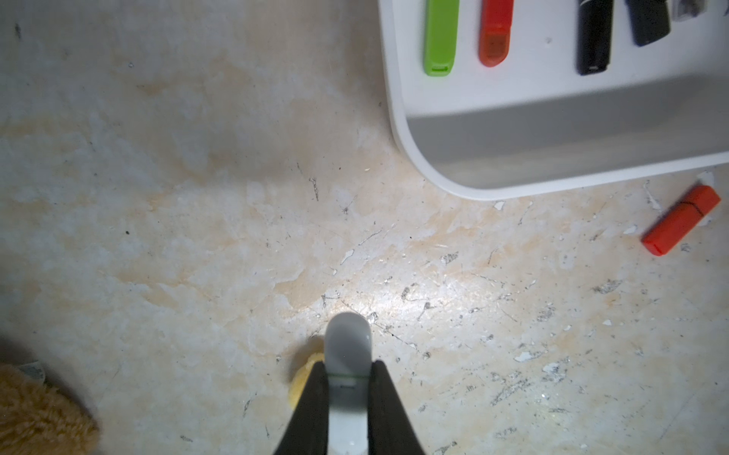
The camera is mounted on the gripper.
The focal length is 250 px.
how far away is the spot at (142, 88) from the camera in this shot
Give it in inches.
Roughly 6.9 inches.
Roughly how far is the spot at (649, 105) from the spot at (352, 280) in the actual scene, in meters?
Looks like 0.247 meters.
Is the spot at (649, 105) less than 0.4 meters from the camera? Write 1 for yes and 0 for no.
1
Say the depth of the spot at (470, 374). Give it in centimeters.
22.5 centimeters or so.
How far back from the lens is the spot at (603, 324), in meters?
About 0.219 meters from the camera.
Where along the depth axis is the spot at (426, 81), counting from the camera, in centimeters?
Roughly 17.6 centimeters from the viewpoint.
